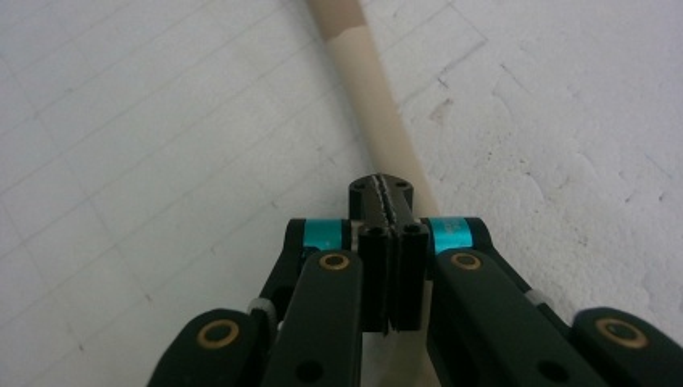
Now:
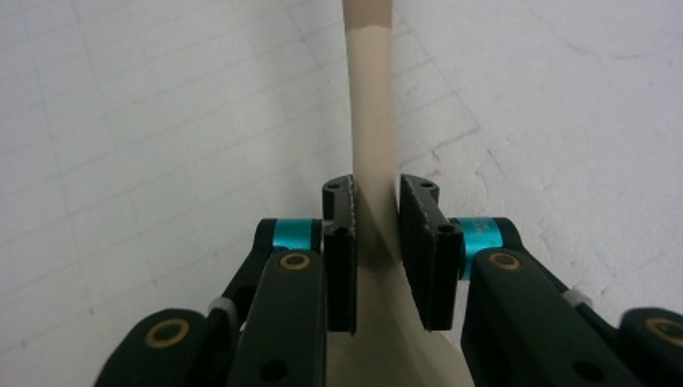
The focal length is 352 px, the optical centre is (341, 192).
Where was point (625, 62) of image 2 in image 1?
out of view
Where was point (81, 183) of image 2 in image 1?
[29, 200]
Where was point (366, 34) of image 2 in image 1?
moved
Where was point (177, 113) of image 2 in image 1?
[127, 94]
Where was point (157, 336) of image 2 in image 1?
on the gripper
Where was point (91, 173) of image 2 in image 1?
[38, 186]
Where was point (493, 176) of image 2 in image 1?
[513, 93]
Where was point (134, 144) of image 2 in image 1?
[83, 141]
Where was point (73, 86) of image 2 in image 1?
out of view
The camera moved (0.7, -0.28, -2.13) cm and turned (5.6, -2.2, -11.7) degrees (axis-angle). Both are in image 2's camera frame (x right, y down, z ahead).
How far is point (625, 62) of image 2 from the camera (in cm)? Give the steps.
Match in image 1: out of view, so can't triangulate
Depth: about 15.8 cm
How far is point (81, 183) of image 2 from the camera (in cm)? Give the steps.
Match in image 1: (29, 200)
Lens distortion: small
Without the rotation = (29, 200) rotated by (-5.6, 2.2, 11.7) degrees = (54, 173)
Disparity in x = 54 - 81 = -27 px
Pixels from centre = 54 - 341 = -287 px
Depth = (focal length * move right - pixels from centre * move ahead) / disparity = (352 * 0.7 - (-287) * (-2.13)) / (-27) = (246.4 - 611.31) / (-27) = -364.91 / (-27) = 13.5 cm
